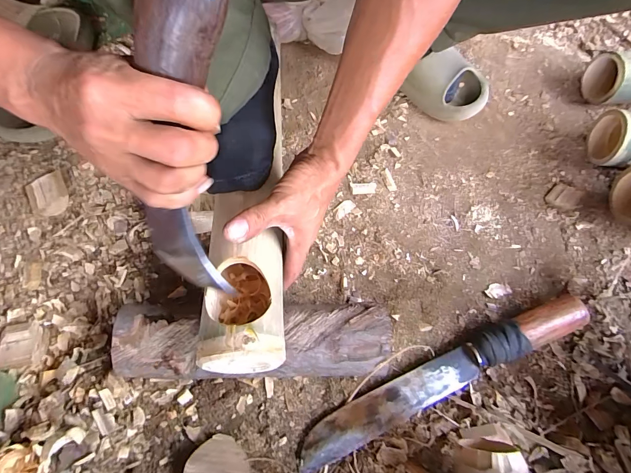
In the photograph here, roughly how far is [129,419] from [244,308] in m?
0.158

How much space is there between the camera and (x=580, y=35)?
0.592m

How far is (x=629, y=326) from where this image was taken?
0.405 m

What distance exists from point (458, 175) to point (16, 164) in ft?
1.992

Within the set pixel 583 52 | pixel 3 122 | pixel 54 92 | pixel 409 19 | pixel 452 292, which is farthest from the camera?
pixel 583 52

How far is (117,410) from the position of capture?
34.0 centimetres

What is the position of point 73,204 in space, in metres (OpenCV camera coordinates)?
(-0.316, -0.042, 0.446)

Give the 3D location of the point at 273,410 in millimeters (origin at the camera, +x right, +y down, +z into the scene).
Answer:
(-43, 183, 363)

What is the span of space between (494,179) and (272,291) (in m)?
0.357

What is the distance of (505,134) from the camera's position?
0.504 meters

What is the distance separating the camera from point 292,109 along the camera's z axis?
0.514 meters

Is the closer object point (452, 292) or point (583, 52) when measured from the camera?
point (452, 292)

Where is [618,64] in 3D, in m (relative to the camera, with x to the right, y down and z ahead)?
(0.427, -0.242, 0.468)

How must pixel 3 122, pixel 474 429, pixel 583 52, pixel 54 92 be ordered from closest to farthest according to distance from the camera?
pixel 54 92 → pixel 474 429 → pixel 3 122 → pixel 583 52

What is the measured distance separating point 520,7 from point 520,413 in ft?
1.415

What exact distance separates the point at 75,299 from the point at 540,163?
635 millimetres

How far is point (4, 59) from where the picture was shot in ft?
0.688

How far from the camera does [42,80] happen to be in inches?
8.28

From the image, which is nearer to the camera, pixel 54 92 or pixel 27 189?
pixel 54 92

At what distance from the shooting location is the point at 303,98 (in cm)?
52.3

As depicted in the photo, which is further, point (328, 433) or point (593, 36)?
point (593, 36)

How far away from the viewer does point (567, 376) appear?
1.261ft

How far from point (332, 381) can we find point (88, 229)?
0.350 m
